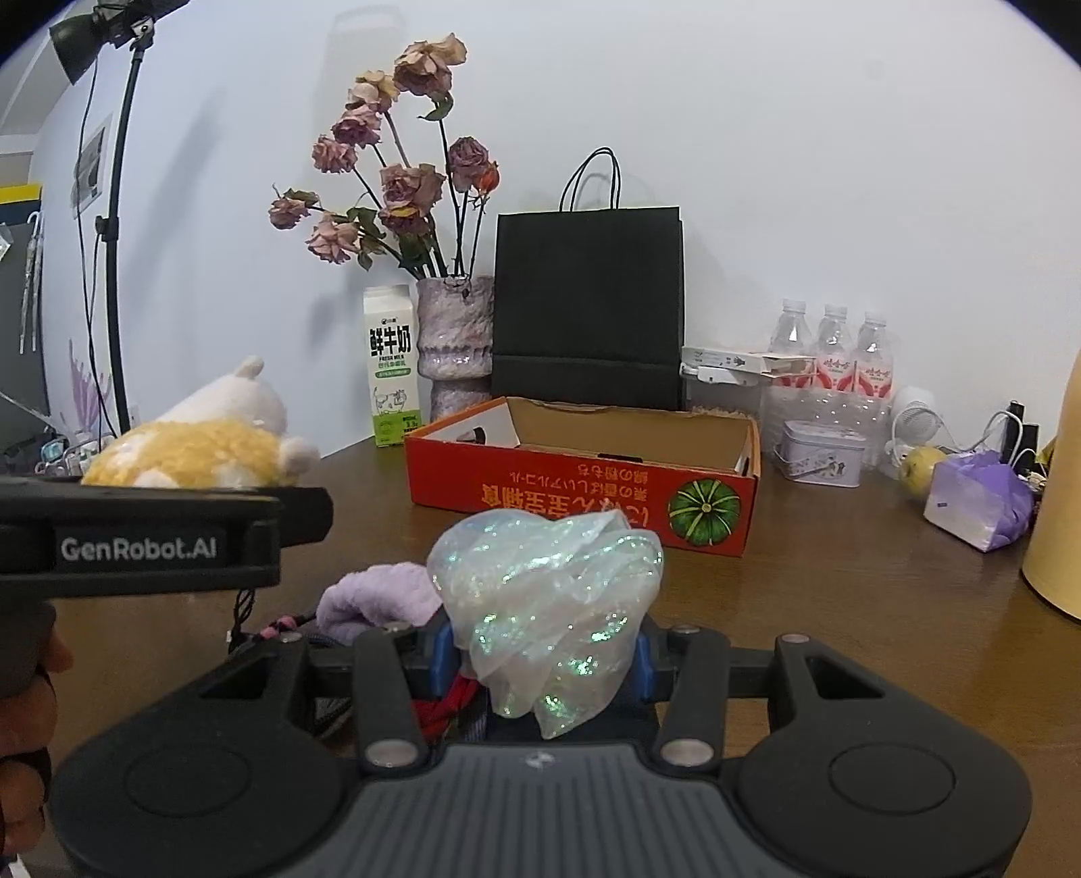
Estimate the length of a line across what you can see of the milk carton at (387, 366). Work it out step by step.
Real size ≈ 7.1 cm
Endpoints: (367, 368), (417, 364)
Apparent size = √((417 − 367)² + (368 − 364)²) = 50 px
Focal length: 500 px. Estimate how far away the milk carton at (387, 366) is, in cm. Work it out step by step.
Distance = focal length × real size ÷ apparent size = 500 × 7.1 ÷ 50 = 71.0 cm
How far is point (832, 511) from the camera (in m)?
0.467
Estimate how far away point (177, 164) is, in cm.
86.9
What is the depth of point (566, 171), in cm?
64.6
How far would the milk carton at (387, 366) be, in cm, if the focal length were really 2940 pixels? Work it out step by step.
Distance = focal length × real size ÷ apparent size = 2940 × 7.1 ÷ 50 = 417.5 cm
